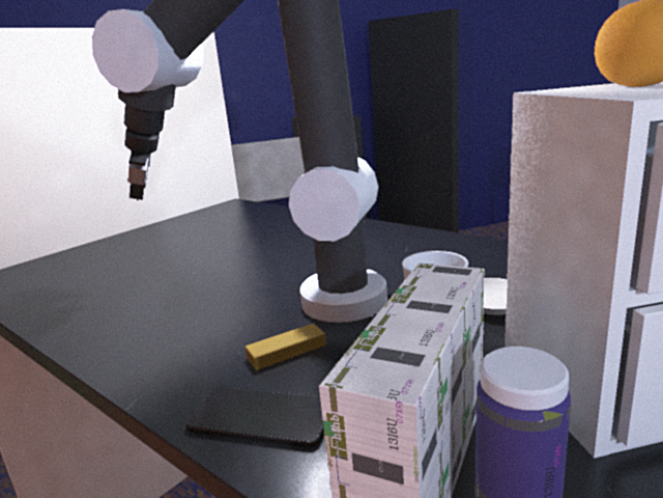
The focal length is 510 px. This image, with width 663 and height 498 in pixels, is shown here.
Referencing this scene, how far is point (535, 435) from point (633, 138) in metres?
0.217

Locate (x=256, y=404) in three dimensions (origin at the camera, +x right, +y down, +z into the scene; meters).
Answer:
(-0.081, 0.169, 0.555)

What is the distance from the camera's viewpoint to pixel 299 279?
2.930 ft

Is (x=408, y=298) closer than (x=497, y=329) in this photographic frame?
Yes

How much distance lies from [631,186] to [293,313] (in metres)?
0.511

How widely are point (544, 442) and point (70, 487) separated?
132.4cm

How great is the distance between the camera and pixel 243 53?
2.754 metres

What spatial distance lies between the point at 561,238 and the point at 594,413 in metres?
0.156

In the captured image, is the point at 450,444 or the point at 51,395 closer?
the point at 450,444

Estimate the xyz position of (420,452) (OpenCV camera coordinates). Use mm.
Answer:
(56, 128, 317)

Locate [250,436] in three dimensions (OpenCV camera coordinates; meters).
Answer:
(-0.081, 0.187, 0.510)

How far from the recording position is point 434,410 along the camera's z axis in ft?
1.128

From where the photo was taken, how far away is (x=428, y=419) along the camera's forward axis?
1.083ft

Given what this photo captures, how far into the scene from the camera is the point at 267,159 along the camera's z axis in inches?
87.55

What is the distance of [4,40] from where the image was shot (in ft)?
3.374

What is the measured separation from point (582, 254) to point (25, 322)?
2.683 ft

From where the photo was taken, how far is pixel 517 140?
50.1 centimetres

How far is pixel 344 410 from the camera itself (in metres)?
0.327

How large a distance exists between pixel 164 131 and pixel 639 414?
3.972 ft

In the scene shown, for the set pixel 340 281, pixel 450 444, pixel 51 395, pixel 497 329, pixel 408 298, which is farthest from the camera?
pixel 51 395

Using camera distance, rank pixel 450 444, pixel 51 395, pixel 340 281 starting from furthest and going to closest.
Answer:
pixel 51 395 → pixel 340 281 → pixel 450 444

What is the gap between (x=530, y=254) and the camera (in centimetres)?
50.6

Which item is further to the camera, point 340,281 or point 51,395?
point 51,395
